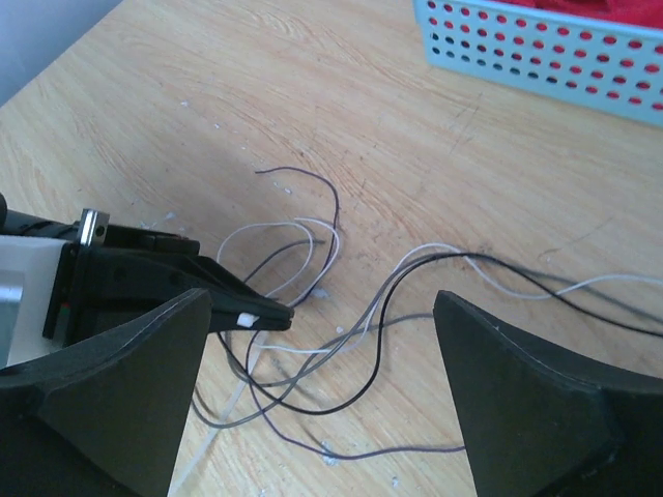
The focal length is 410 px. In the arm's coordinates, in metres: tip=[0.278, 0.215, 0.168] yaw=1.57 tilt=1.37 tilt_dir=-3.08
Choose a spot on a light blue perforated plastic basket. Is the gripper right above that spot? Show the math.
Light blue perforated plastic basket: at (604, 66)
Going straight down, the gripper lands at: (397, 378)
Error right in the image ≈ 0.171 m
Error up in the image ≈ 0.194 m
Image right, in the arm's axes = (cos(yaw), sin(yaw)) = (cos(1.57), sin(1.57)) = (0.001, 1.000)
Image up, in the arm's axes = (-sin(yaw), cos(yaw)) = (-1.000, 0.001)
Move = error right × image right + error up × image up = 0.171 × (0.001, 1.000) + 0.194 × (-1.000, 0.001) = (-0.194, 0.171) m
New position = tip + move = (0.278, 0.215) + (-0.194, 0.171) = (0.084, 0.386) m
Length of the move = √((-0.194)² + 0.171²) = 0.259 m
Lined up (within 0.02 m)? 0.259 ≥ 0.02, so no
